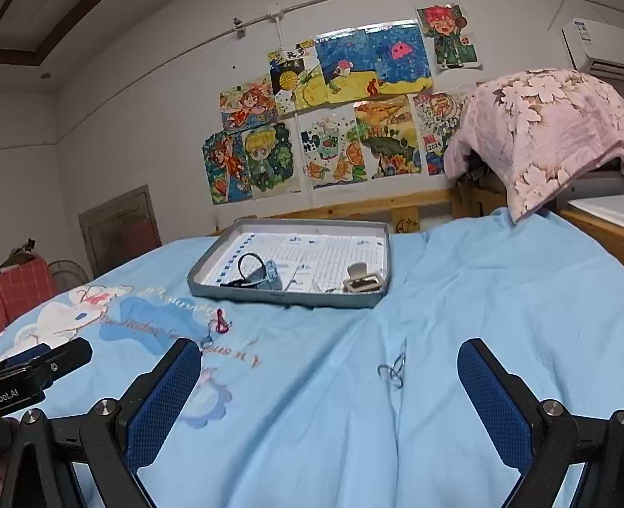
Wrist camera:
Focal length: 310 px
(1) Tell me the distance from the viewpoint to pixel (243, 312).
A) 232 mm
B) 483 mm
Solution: B)
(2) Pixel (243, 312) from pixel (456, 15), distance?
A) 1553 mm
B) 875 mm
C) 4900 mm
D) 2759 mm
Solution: A)
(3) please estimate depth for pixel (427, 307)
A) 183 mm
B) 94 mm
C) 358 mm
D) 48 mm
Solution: C)
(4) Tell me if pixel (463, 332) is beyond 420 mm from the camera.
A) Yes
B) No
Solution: B)
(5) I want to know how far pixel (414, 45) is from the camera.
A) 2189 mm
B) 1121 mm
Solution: B)
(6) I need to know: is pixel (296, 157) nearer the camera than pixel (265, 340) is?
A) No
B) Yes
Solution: A)
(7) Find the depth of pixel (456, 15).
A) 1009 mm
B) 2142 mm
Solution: A)
